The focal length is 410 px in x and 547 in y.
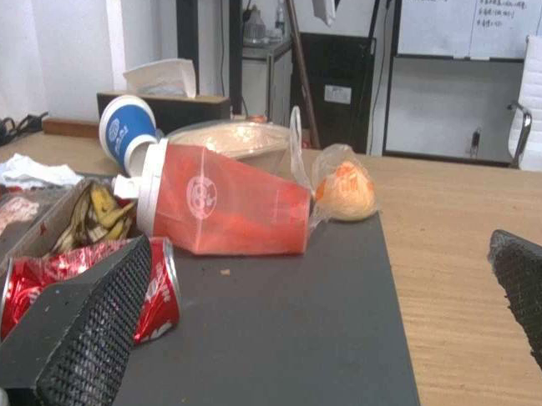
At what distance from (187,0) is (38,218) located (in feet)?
1.919

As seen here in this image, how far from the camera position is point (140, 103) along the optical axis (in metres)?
0.628

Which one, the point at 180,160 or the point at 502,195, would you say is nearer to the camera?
the point at 180,160

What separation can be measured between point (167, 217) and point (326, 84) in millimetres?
2220

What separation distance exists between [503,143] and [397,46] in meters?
0.933

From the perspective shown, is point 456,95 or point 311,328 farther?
point 456,95

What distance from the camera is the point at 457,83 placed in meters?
2.600

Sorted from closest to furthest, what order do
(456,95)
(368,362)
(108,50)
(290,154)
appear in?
1. (368,362)
2. (290,154)
3. (108,50)
4. (456,95)

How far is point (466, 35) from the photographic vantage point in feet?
7.536

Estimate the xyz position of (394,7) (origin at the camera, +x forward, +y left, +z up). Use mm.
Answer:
(2359, -712, 845)

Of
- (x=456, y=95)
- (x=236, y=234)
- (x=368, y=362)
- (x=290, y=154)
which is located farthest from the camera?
(x=456, y=95)

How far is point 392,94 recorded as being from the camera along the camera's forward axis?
8.864ft

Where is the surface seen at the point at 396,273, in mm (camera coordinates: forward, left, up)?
(422, -133, -57)

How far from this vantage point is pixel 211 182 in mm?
438

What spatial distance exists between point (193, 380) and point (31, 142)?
2.072 ft

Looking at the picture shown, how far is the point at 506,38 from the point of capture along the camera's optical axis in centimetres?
226.6

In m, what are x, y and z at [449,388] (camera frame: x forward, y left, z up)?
(0.290, -0.133, -0.104)

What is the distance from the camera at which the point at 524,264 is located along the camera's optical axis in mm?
101

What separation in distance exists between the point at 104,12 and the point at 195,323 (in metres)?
0.570

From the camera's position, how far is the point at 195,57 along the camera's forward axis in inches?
37.29

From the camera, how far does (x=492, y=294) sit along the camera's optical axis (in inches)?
15.65

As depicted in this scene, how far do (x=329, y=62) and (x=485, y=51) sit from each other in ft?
2.925

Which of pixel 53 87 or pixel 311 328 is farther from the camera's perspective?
pixel 53 87
